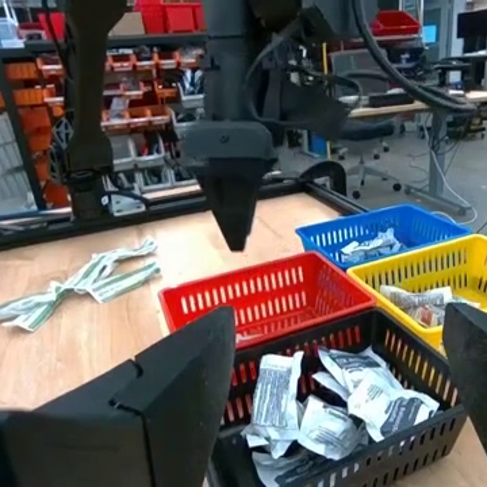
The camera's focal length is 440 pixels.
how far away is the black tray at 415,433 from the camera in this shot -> approx. 9.4 inches
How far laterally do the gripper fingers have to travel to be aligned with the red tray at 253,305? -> left: 1.9 inches
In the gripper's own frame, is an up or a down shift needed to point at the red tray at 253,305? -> down
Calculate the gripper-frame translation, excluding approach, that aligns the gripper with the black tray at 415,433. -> right: 2.2 inches, then down: 4.8 inches
